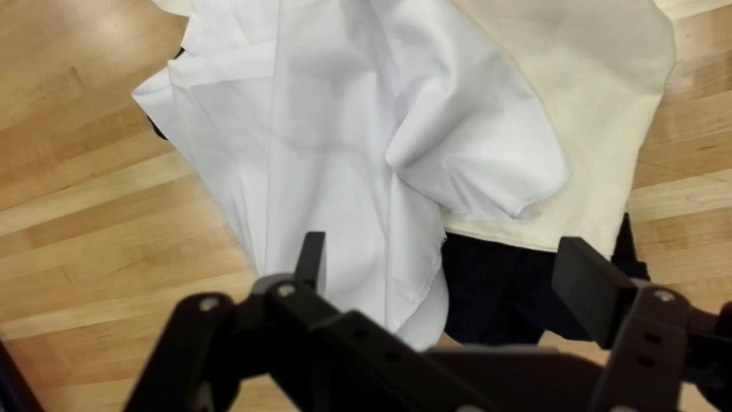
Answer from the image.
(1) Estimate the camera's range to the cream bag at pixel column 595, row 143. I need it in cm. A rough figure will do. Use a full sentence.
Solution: Relative to the camera, the cream bag at pixel column 595, row 143 sits at a depth of 27 cm.
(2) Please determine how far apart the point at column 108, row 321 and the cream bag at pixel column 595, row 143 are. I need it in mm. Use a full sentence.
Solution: The distance separating the point at column 108, row 321 and the cream bag at pixel column 595, row 143 is roughly 520 mm.
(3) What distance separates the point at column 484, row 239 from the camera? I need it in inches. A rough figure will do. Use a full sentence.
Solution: The camera sees the point at column 484, row 239 at a depth of 11 in.
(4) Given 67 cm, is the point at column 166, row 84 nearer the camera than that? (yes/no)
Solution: yes
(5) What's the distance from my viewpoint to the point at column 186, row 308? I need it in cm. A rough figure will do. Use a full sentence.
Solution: Looking through the camera, the point at column 186, row 308 is about 10 cm away.
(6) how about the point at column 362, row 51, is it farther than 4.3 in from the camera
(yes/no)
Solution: yes
